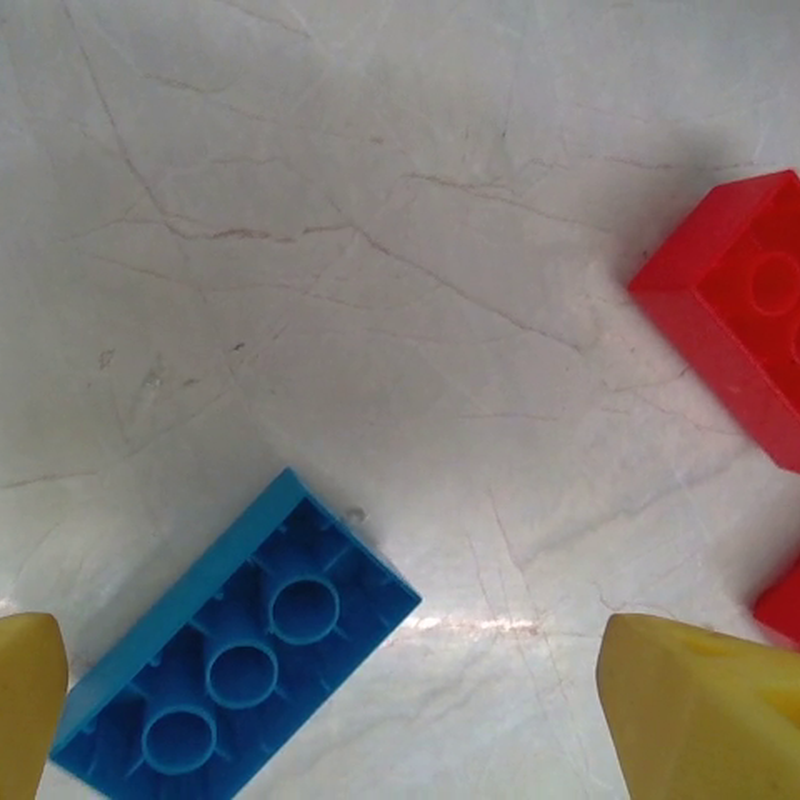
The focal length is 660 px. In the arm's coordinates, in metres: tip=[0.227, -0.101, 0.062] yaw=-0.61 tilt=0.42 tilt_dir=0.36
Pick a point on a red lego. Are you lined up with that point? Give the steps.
Red lego: pixel (757, 290)
Going straight down, the gripper lands at: (297, 584)
Gap right in the picture ~ 0.094 m
Gap up in the picture ~ 0.052 m
Picture right, in the arm's axes = (cos(yaw), sin(yaw)) = (cos(-0.61), sin(-0.61)) = (0.820, -0.573)
Picture up, in the arm's axes = (-sin(yaw), cos(yaw)) = (0.573, 0.820)
Move = gap right * picture right + gap up * picture up = 0.094 * (0.820, -0.573) + 0.052 * (0.573, 0.820) = (0.107, -0.011) m
Goal = tip + move = (0.227, -0.101) + (0.107, -0.011) = (0.334, -0.112) m
Length of the move = sqrt(0.107**2 + (-0.011)**2) = 0.108 m
Lined up (within 0.02 m)? 0.108 >= 0.02, so no
